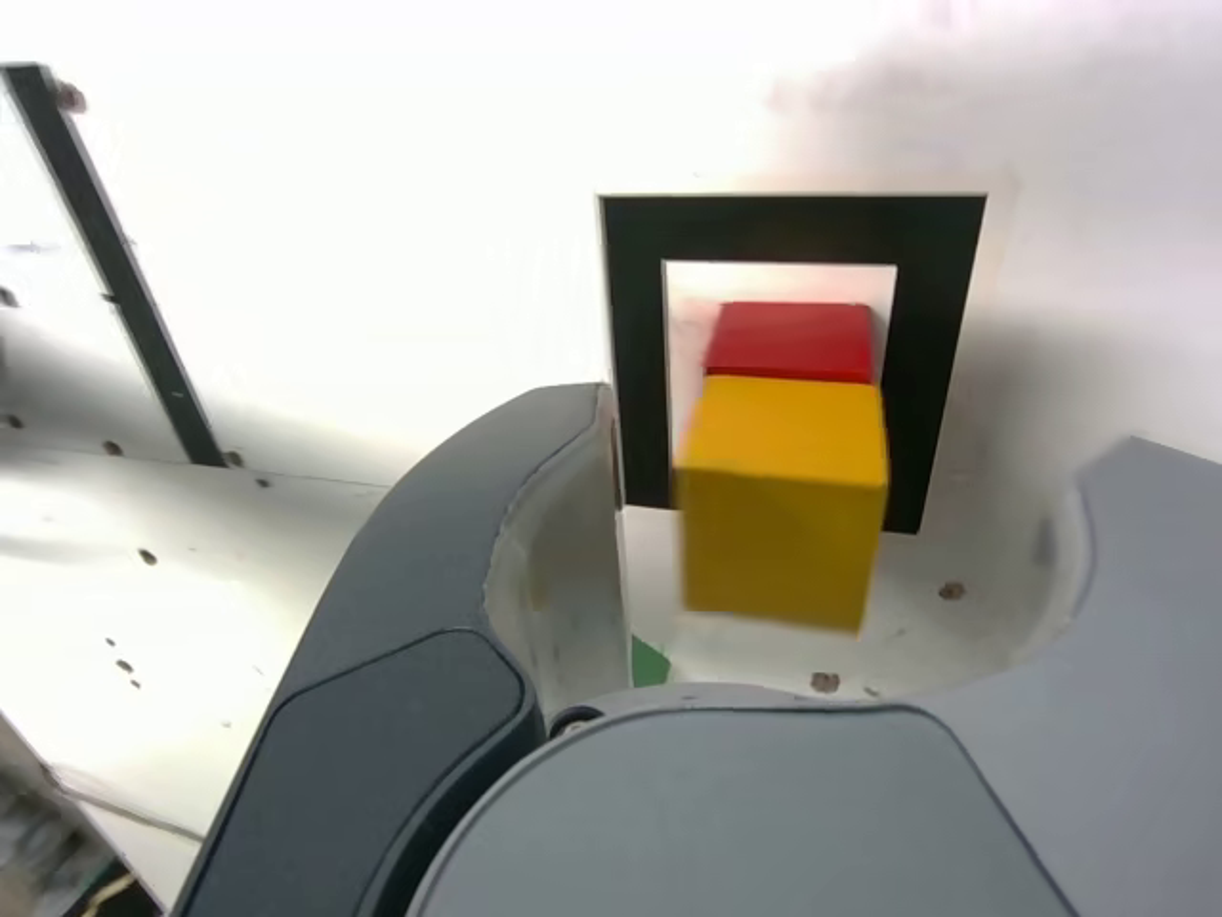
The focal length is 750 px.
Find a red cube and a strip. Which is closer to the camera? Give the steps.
Red cube: at (793, 344), depth ~ 18.2 cm
Strip: at (109, 270), depth ~ 26.3 cm
Compare the depths: 18.2 < 26.3
Closer: red cube
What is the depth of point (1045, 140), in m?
0.167
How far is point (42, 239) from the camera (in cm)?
26.3
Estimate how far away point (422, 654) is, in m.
0.073
